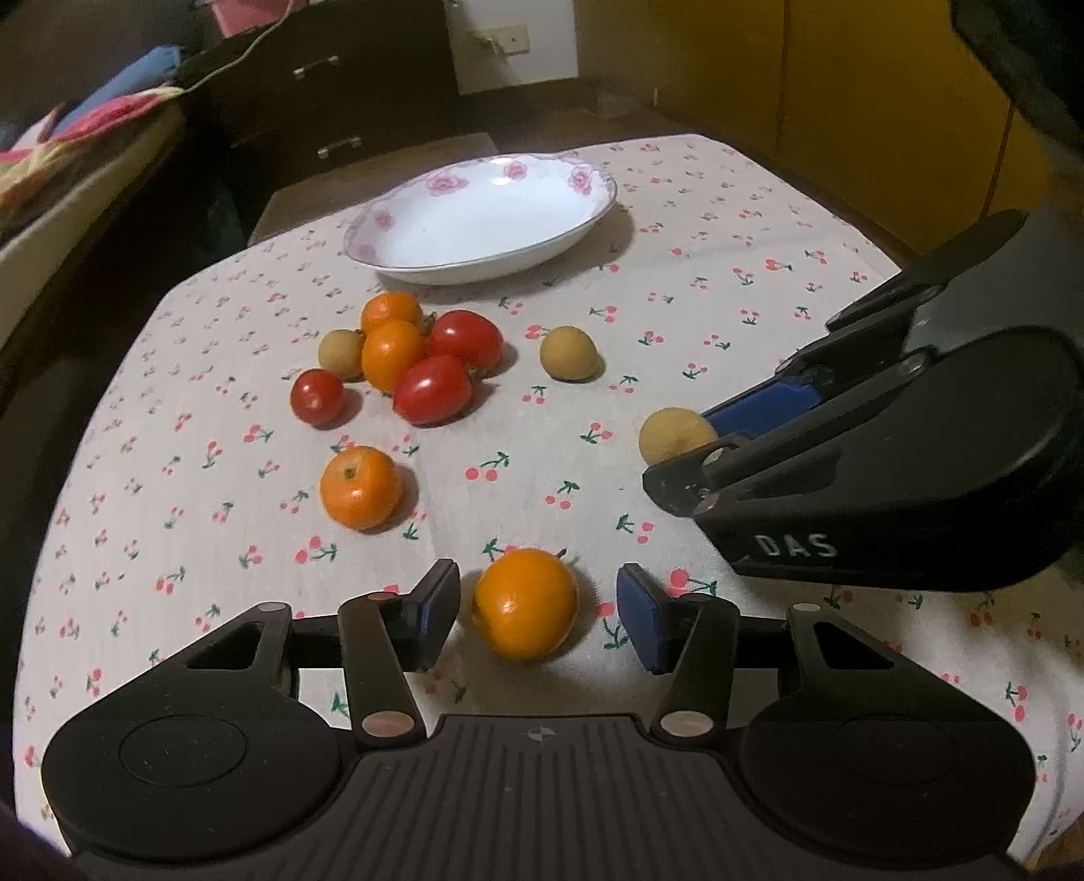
(1) Depth-wise, which is further back, the white plate or the orange?
Solution: the white plate
(2) Give me the width of the orange, please.
Solution: around 3.2 centimeters
